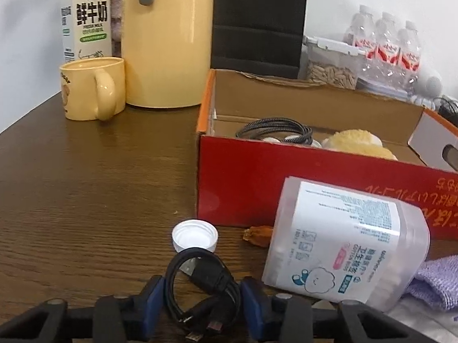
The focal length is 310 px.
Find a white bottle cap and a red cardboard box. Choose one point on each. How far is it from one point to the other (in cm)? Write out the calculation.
White bottle cap: pixel (195, 235), depth ≈ 20.4 cm
Red cardboard box: pixel (247, 173), depth ≈ 19.3 cm
Difference in the image plane ≈ 5.2 cm
Depth difference = 20.4 - 19.3 = 1.1 cm
Straight-line distance = sqrt(difference in the image plane^2 + depth difference^2) = sqrt(5.2^2 + 1.1^2) = 5.3 cm
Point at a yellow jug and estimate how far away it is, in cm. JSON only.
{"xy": [167, 29], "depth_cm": 36.9}
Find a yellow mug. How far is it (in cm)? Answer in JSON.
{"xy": [94, 88], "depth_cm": 36.3}
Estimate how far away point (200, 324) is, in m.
0.146
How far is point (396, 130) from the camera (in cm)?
38.8
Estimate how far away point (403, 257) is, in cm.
12.9
